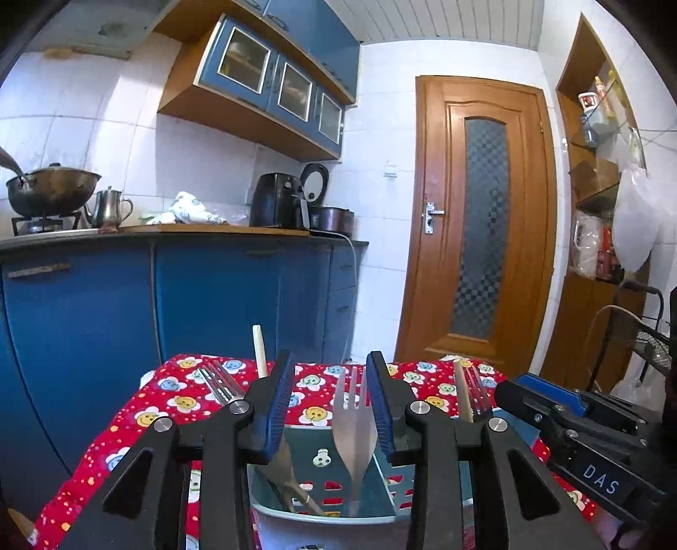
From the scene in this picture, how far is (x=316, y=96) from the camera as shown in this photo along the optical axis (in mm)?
1162

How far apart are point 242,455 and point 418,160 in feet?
5.152

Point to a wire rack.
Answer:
[647,350]

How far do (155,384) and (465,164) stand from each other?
157.5cm

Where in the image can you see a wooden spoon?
(282, 466)

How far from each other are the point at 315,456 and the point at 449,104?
68.46 inches

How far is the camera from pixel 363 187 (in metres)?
1.513

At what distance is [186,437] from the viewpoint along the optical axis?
0.208 feet

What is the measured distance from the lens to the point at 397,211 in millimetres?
1442

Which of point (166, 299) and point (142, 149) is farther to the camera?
point (142, 149)

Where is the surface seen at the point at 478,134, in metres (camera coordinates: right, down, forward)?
(0.835, -0.889, 1.130)

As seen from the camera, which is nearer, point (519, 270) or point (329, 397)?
point (329, 397)

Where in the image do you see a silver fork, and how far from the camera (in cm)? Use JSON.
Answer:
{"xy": [353, 427], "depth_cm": 12.1}

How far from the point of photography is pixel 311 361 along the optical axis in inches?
48.69

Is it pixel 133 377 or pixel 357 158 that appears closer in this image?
pixel 133 377

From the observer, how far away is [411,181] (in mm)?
1375

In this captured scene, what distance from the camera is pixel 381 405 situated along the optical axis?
85 mm

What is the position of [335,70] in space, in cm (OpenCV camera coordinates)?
(1.7, -129.1, 114.0)

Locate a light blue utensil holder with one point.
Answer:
(381,514)

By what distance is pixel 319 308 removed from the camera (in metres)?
1.207

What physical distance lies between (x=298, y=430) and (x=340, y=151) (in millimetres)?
1698
